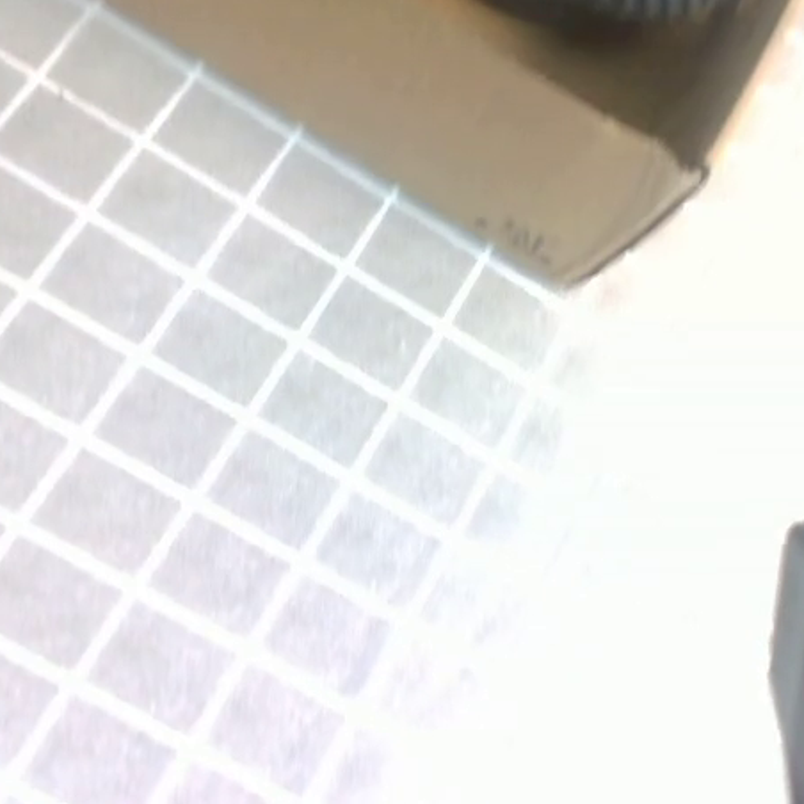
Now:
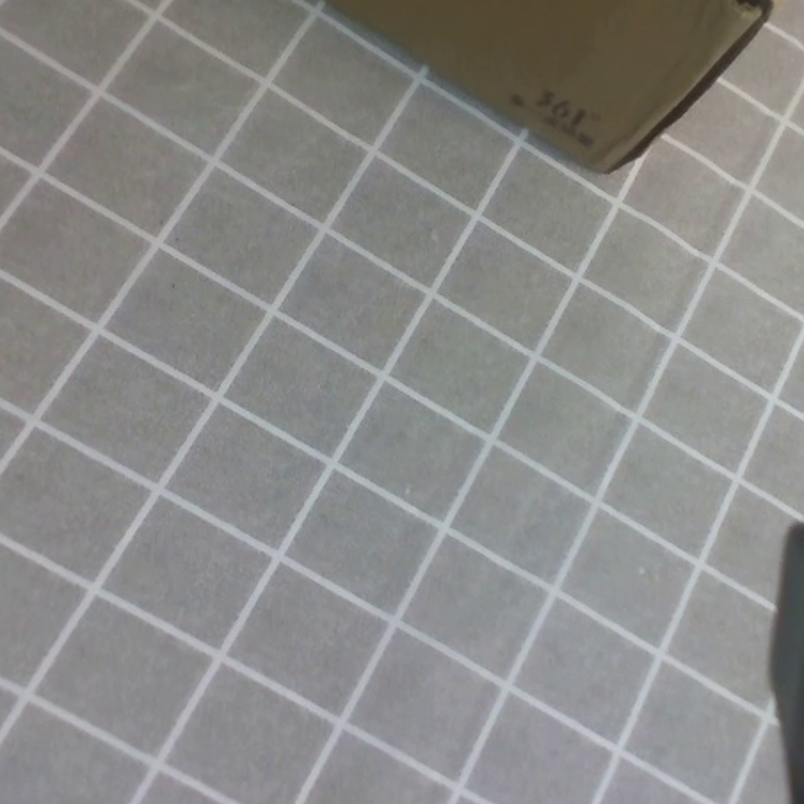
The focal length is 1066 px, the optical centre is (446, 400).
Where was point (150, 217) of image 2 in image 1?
[133, 330]
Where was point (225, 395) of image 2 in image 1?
[201, 497]
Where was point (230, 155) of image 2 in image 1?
[211, 272]
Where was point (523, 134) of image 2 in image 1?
[488, 251]
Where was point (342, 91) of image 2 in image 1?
[317, 211]
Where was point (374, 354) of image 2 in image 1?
[343, 458]
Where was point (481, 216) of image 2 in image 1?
[449, 326]
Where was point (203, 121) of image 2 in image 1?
[186, 240]
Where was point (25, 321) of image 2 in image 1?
[13, 429]
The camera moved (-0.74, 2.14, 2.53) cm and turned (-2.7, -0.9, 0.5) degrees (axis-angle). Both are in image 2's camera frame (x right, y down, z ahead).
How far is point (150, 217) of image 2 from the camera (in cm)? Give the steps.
Same point in image 1: (133, 330)
Lens distortion: small
Without the rotation = (133, 330) rotated by (2.7, 0.9, -0.5) degrees = (149, 282)
Parallax in y = 282 − 217 = 65 px
Pixels from centre = 282 − 400 = -118 px
Depth = (focal length × move down − pixels from centre × move ahead) / parallax = (1066 × 2.14 − (-118) × 2.53) / 65 = (2281.24 − (-298.54)) / 65 = 2579.78 / 65 = 39.7 cm
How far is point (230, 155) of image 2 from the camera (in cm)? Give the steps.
Same point in image 1: (211, 272)
Lens distortion: small
Without the rotation = (211, 272) rotated by (2.7, 0.9, -0.5) degrees = (226, 223)
Parallax in y = 223 − 155 = 68 px
Pixels from centre = 223 − 400 = -177 px
Depth = (focal length × move down − pixels from centre × move ahead) / parallax = (1066 × 2.14 − (-177) × 2.53) / 68 = (2281.24 − (-447.81)) / 68 = 2729.05 / 68 = 40.1 cm
